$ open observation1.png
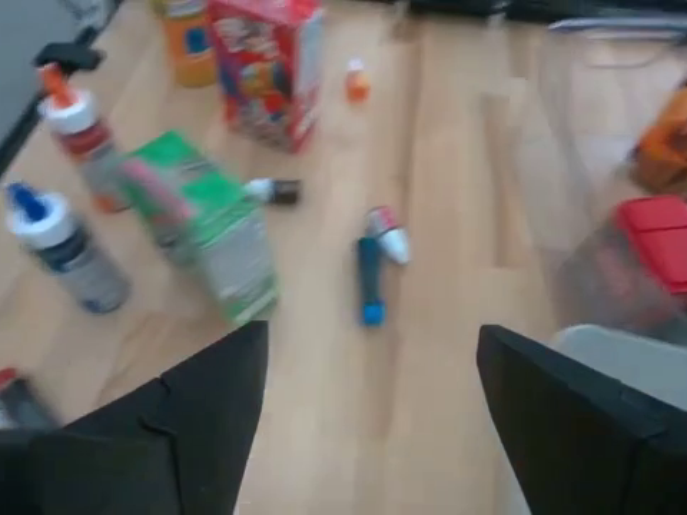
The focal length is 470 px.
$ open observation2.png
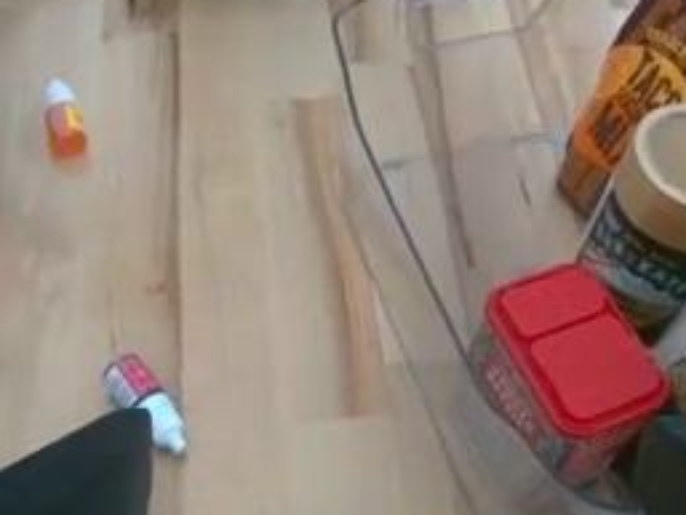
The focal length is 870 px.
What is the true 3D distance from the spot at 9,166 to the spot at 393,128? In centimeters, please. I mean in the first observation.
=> 33.1 cm
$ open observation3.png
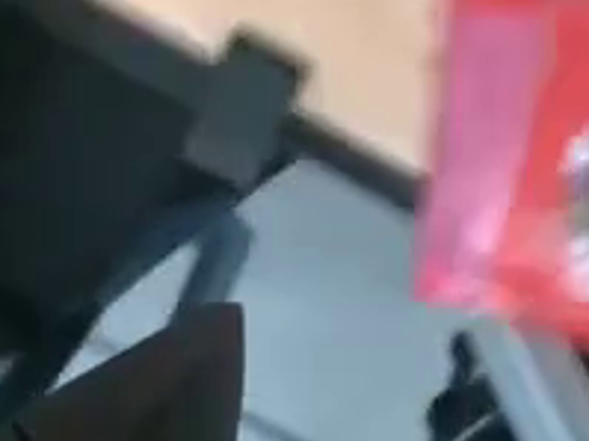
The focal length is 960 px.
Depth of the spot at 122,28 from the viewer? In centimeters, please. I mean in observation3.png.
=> 30.8 cm
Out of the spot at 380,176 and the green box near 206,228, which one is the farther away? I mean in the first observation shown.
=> The spot at 380,176
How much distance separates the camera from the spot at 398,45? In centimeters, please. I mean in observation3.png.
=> 27.4 cm
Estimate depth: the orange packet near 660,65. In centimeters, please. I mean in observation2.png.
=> 40.2 cm
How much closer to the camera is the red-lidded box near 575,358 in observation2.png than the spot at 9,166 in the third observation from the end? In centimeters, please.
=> 7.3 cm
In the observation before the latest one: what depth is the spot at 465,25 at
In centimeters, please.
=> 55.0 cm
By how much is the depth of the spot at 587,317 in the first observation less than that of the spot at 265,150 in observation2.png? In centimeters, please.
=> 13.7 cm
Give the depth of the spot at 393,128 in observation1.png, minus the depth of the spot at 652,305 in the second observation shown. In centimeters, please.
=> 6.6 cm
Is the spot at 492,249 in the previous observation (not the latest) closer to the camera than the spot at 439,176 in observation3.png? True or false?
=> False
